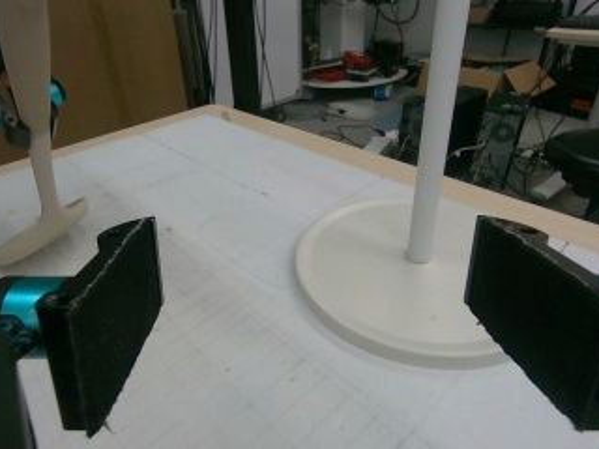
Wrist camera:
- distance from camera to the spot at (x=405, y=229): 39 cm
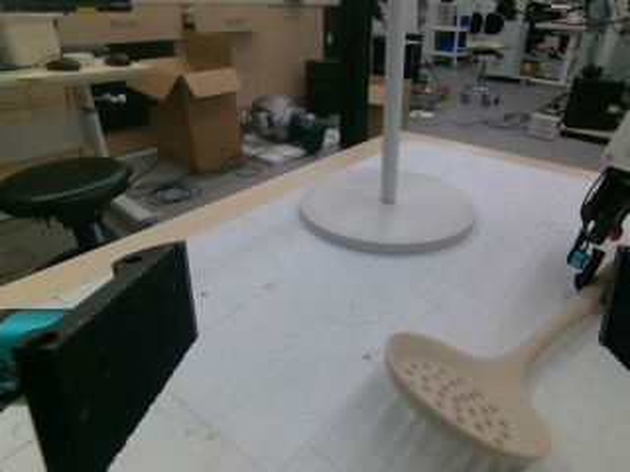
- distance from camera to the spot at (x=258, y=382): 29 cm
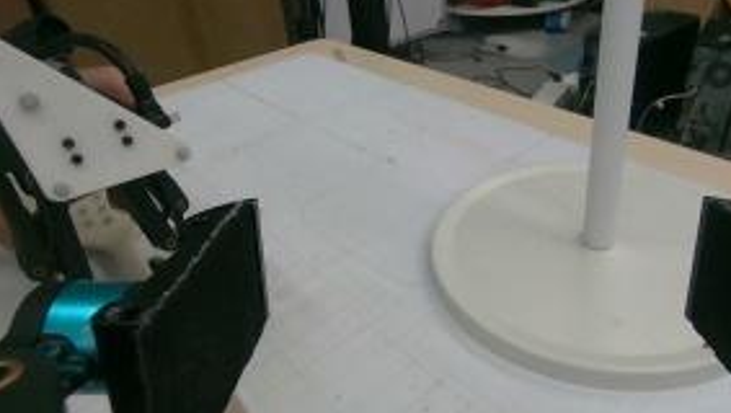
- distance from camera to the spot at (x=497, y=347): 29 cm
